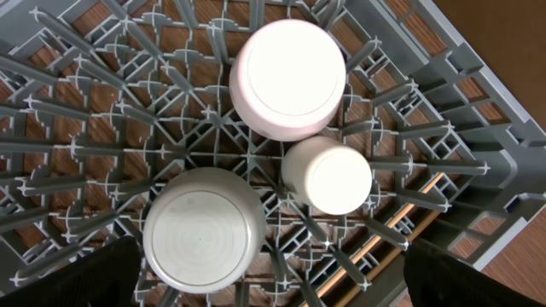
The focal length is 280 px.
### Is the small white cup at [327, 171] beyond where the jaws end up after a 9 centimetres advance along their pointing direction? (Y/N)
Y

### How far to the left or right of where the gripper is pointing is the small white cup at [327, 171]?
4.3 centimetres right

